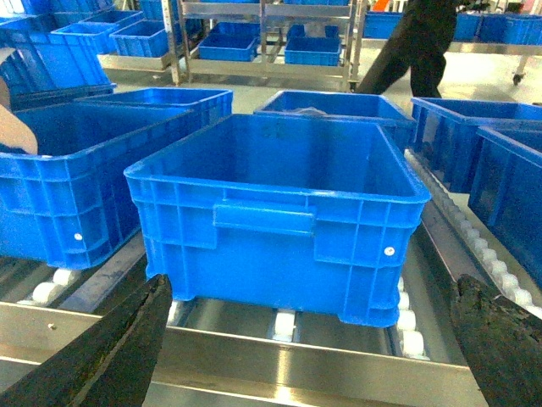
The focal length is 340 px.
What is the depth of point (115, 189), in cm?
50.2
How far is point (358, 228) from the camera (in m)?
0.34
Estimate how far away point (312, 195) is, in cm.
32.5
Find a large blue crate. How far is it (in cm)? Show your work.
Pixel: (292, 220)
Edges: (130, 191), (413, 230)
Apparent size = √((413 − 130)² + (230 − 191)²) = 286 px
Physical size ≈ 30.0 cm
Distance = focal length × physical size / apparent size = 340 × 30.0 / 286 = 35.7 cm
